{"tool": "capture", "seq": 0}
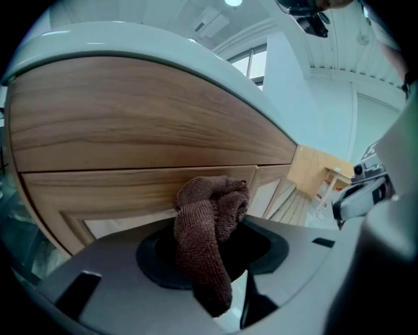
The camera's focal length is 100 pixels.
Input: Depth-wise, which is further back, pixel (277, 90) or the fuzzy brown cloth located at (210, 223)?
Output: pixel (277, 90)
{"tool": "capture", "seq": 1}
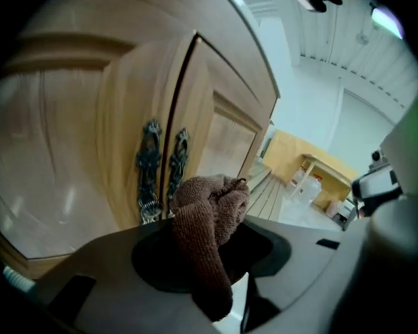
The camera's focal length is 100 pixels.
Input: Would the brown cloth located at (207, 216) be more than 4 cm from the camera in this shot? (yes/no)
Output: yes
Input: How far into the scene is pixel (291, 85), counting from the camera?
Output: around 155.4 cm
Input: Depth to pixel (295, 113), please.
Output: around 166.7 cm
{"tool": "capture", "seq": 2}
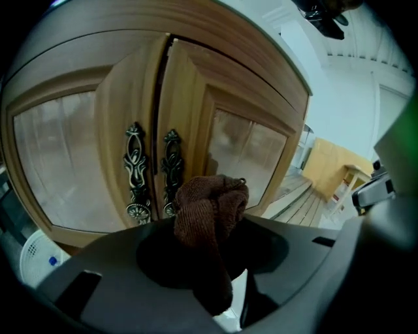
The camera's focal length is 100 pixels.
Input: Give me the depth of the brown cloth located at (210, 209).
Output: around 6.7 cm
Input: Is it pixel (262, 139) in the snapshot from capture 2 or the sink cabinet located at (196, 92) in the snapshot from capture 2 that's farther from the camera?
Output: pixel (262, 139) in the snapshot from capture 2
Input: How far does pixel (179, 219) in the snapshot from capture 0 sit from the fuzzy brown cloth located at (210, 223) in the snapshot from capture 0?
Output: around 2.1 cm
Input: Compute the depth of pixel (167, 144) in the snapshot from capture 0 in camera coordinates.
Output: around 7.4 cm
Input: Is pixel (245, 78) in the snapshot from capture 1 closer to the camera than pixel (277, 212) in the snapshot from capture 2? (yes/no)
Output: yes
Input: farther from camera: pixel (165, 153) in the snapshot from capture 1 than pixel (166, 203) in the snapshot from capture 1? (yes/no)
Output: no
